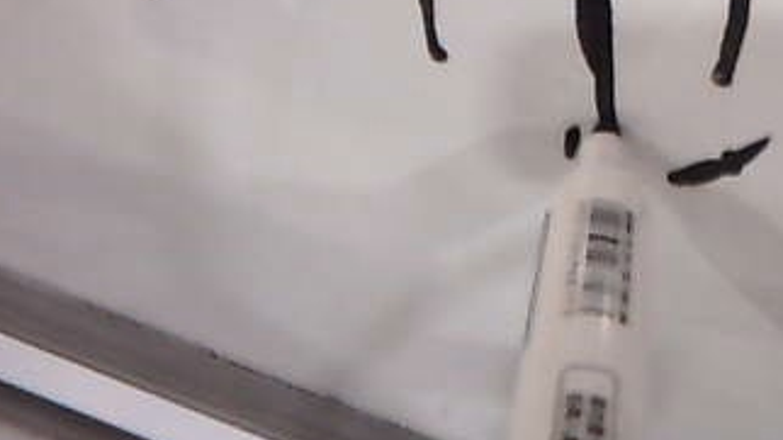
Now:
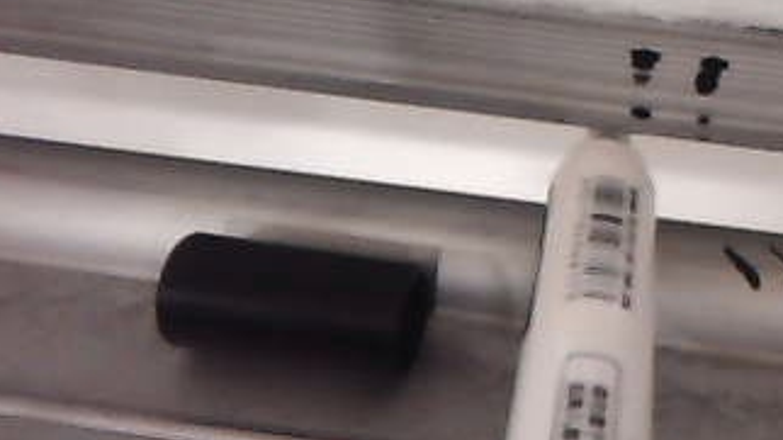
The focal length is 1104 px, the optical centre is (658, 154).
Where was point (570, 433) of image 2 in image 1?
moved
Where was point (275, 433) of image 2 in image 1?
out of view
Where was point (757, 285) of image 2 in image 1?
out of view
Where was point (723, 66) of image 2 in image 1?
out of view
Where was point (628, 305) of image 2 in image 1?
moved
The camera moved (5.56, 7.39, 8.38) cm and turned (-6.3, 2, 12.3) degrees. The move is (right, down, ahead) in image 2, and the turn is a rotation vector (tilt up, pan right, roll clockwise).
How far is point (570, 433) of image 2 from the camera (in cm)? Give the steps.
Same point in image 1: it moved, so can't triangulate
Estimated depth ≈ 11.1 cm
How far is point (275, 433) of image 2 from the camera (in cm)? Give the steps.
Same point in image 1: out of view, so can't triangulate
Estimated depth ≈ 13.5 cm
